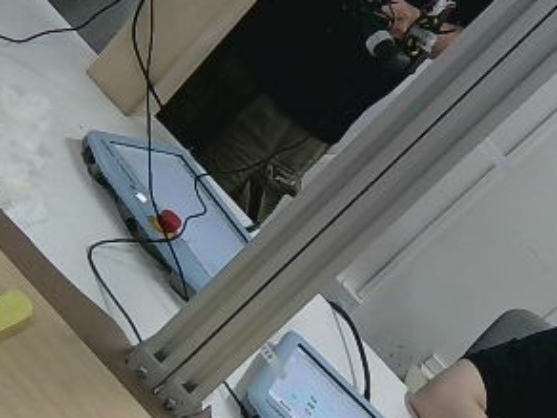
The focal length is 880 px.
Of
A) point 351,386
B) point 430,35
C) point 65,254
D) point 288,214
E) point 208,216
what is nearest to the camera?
point 288,214

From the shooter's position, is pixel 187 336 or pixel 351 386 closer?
pixel 187 336

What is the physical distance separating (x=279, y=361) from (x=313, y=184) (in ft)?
1.555

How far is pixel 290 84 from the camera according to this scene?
63.48 inches

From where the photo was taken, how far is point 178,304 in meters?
1.031

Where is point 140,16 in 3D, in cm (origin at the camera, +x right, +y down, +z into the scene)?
(-19.7, -27.6, 131.0)

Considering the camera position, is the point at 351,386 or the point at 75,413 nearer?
the point at 75,413

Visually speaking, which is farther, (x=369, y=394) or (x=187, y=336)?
(x=369, y=394)

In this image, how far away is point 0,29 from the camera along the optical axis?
4.067 ft

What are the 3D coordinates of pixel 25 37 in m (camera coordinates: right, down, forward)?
(-0.349, -0.237, 1.275)

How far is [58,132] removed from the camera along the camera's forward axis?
113.5 cm

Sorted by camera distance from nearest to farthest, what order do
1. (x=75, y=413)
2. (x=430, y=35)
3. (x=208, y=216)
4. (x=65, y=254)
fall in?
1. (x=75, y=413)
2. (x=65, y=254)
3. (x=208, y=216)
4. (x=430, y=35)

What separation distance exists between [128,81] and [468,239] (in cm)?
143.3

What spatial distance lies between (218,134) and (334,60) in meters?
0.260

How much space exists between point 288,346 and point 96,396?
1.657 feet

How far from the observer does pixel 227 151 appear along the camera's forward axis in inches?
65.77

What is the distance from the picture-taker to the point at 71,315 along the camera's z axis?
671 millimetres

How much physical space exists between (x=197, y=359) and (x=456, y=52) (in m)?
0.290

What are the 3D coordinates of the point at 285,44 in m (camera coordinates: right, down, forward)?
(0.013, -0.287, 1.578)

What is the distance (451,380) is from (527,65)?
82.5 cm

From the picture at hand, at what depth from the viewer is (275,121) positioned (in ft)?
5.409

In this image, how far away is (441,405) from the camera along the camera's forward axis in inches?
50.04

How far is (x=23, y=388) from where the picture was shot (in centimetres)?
56.2
